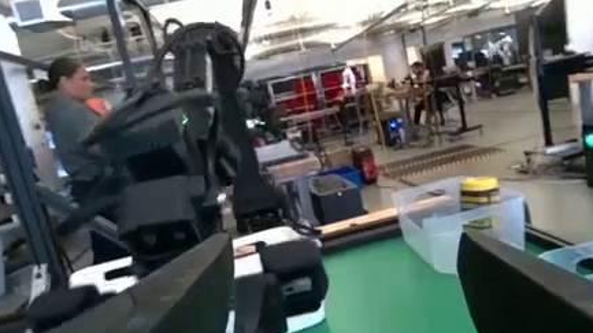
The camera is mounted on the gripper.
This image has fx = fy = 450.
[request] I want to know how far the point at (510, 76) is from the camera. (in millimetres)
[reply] About 5279 millimetres.
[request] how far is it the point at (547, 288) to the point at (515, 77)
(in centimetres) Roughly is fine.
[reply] About 590 centimetres.
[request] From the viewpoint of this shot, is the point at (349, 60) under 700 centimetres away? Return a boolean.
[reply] True
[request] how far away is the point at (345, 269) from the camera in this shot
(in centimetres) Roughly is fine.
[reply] About 73 centimetres.
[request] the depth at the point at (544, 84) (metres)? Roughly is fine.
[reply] About 4.05 metres.
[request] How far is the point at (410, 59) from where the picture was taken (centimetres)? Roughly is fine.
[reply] About 548 centimetres.
